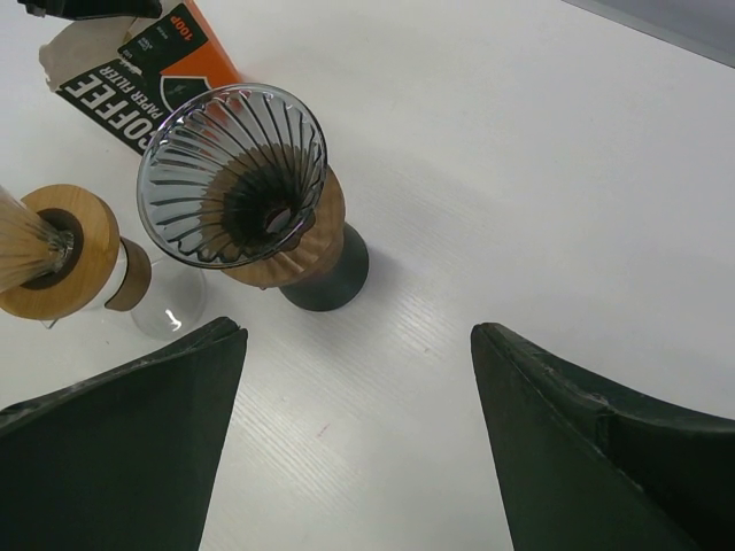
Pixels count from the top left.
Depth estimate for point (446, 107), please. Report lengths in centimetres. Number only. 45.2
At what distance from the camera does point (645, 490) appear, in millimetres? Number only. 60
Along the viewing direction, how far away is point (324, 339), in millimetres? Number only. 413
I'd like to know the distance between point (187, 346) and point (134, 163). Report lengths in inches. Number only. 18.1
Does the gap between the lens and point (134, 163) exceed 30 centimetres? Yes.
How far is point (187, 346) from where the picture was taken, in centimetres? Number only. 11.3
